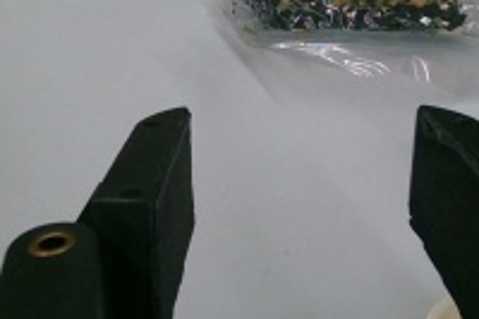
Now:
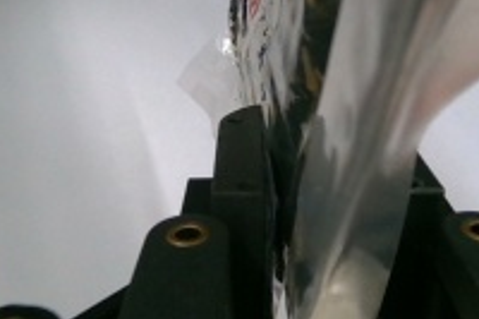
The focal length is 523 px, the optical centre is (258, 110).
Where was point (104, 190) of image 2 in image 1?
[56, 189]
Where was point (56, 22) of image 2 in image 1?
out of view
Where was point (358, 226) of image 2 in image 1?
moved
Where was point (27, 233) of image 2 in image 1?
out of view
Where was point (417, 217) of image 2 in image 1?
on the gripper
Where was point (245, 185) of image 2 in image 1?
on the gripper
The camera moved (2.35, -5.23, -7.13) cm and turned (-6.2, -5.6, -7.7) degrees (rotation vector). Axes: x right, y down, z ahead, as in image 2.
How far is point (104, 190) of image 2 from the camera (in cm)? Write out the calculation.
Match in image 1: (56, 189)
Lens distortion: small
Without the rotation = (56, 189) rotated by (6.2, 5.6, 7.7) degrees = (109, 107)
Disparity in y = 107 - 190 = -83 px
Pixels from centre = 107 - 110 = -3 px
Depth = (focal length * move down - pixels from centre * move ahead) / disparity = (523 * (-5.23) - (-3) * (-7.13)) / (-83) = (-2735.29 - 21.39) / (-83) = -2756.68 / (-83) = 33.2 cm
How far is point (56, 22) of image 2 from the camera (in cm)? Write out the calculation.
Match in image 1: out of view, so can't triangulate
Depth by eye ≈ 40.4 cm
